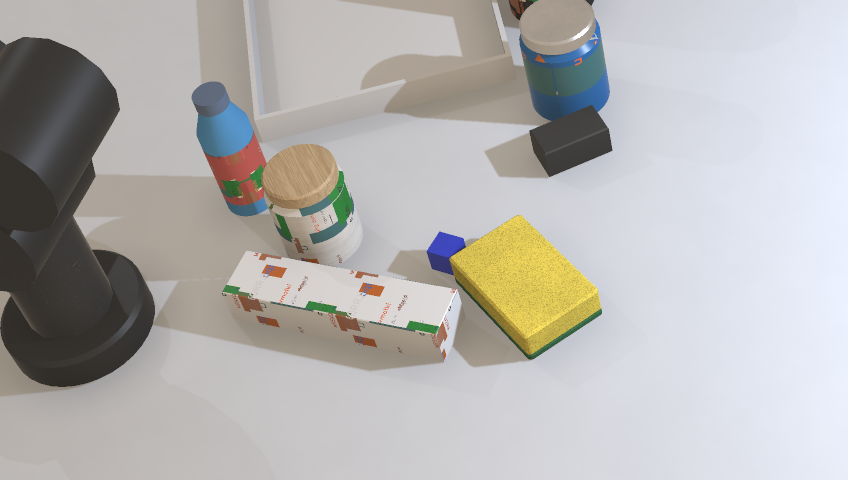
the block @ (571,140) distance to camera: 1.4m
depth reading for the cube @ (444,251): 1.3m
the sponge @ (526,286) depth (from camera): 1.3m
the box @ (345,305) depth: 1.3m
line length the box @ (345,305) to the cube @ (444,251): 0.1m
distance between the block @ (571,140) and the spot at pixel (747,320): 0.2m
